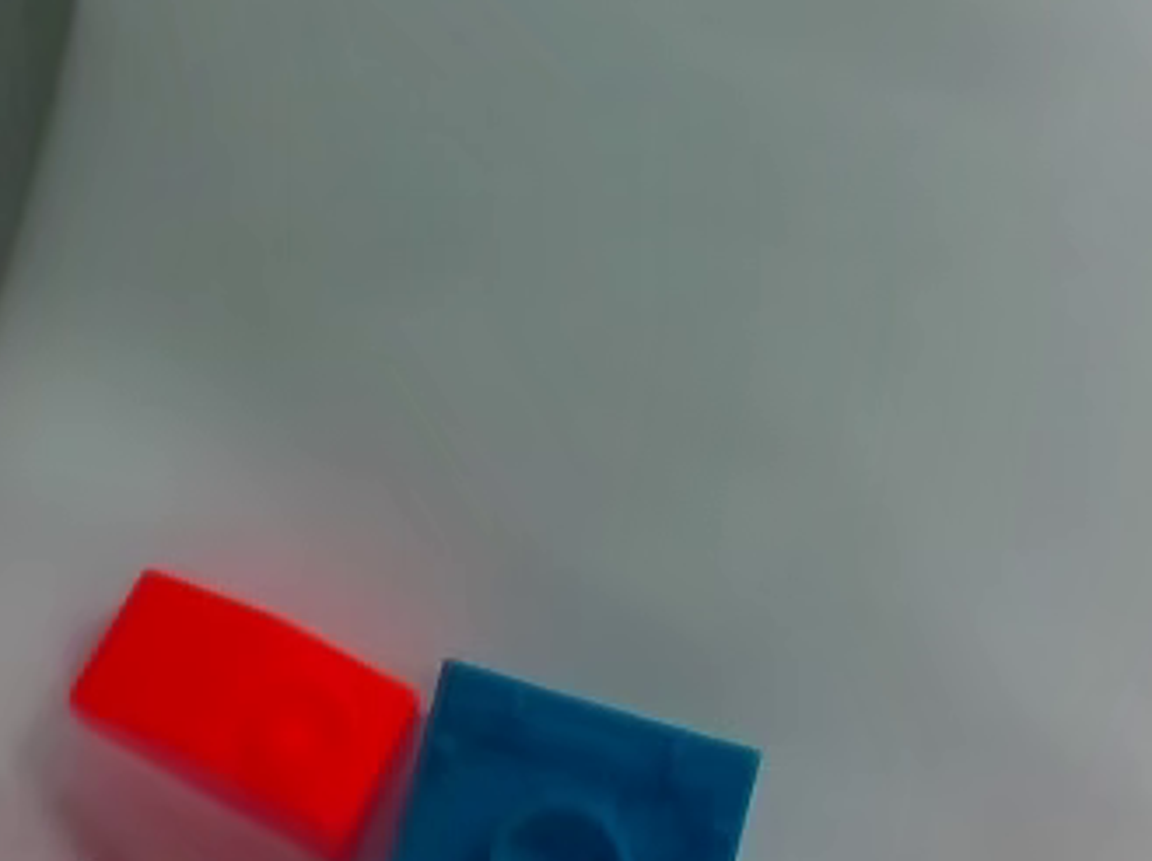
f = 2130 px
> Does a 3 cm opening suffice to grasp the red block located at (204, 680) across its width?
yes
> What is the depth value of the red block located at (204, 680) in centimeters? Digits only.
20.5
